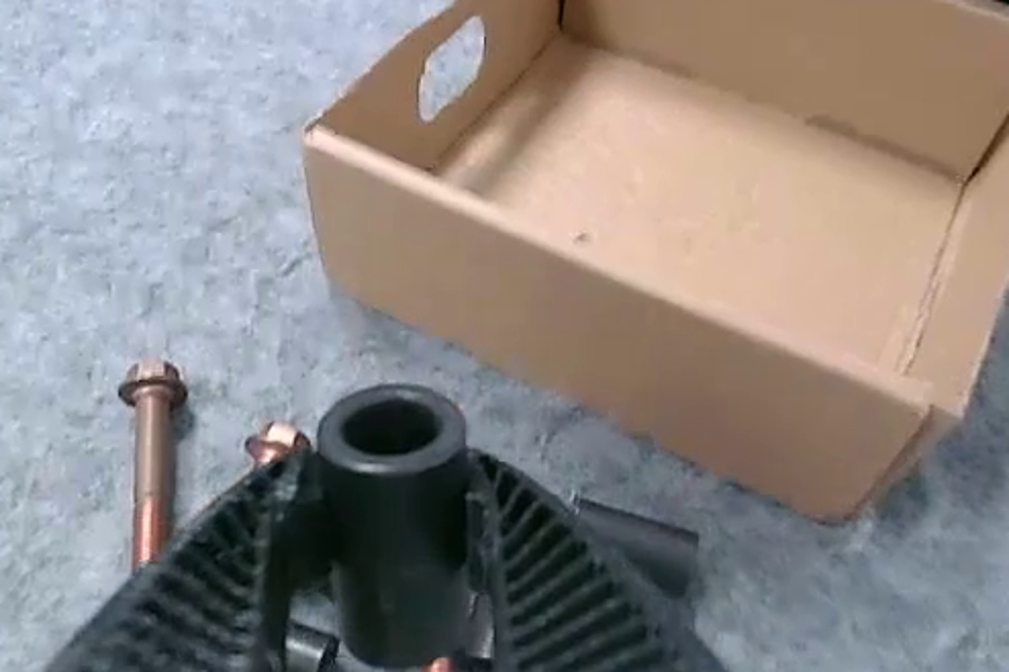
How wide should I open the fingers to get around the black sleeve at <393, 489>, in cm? 1.8
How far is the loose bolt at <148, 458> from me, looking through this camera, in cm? 27.8
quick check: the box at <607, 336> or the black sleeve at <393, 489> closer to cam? black sleeve
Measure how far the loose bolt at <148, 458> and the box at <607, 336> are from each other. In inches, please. 5.5
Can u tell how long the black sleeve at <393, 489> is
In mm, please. 42
